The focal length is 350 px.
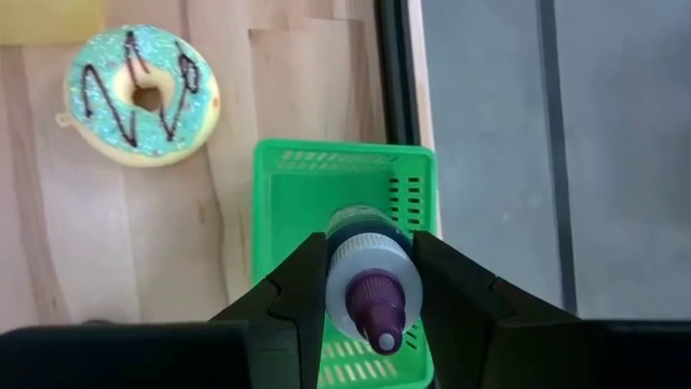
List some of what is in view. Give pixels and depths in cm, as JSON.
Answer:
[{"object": "green basket", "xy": [293, 195], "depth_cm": 25.0}, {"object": "iced doughnut", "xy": [144, 95], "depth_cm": 21.9}, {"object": "small bottle", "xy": [369, 283], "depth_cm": 8.7}]

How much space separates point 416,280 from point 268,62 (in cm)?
20.5

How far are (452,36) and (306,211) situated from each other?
47.42 inches

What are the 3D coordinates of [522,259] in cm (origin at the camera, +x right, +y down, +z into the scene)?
(68.1, 26.4, 132.8)

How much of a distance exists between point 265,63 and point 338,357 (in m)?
0.21

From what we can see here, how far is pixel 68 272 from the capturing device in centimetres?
21.2

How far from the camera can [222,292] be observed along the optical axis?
0.781ft

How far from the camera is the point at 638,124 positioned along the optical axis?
1.52 meters

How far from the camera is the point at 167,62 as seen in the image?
201mm

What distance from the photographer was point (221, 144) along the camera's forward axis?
0.779 feet

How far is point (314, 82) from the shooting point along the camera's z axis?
255mm

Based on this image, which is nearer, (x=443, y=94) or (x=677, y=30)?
(x=443, y=94)

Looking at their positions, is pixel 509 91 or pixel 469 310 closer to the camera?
pixel 469 310

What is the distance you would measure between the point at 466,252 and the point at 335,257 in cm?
125.5

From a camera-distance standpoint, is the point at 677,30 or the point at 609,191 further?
the point at 677,30

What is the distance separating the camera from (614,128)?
147.8cm

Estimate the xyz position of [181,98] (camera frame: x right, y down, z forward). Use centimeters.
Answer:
(-9.4, -5.4, 20.3)

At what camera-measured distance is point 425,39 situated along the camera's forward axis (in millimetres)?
1200
